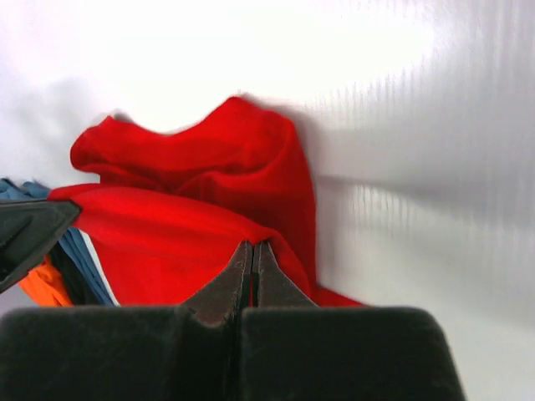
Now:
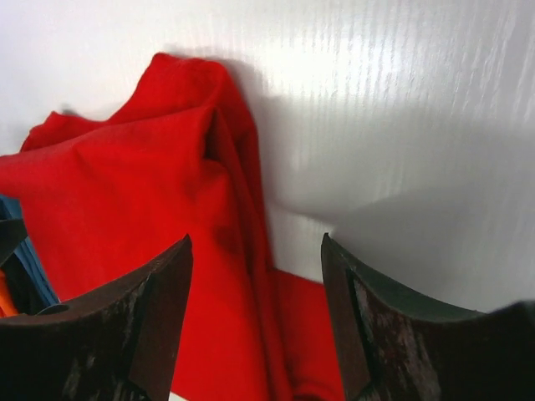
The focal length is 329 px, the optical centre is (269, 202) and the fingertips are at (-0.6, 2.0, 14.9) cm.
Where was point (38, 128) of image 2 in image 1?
[93, 130]
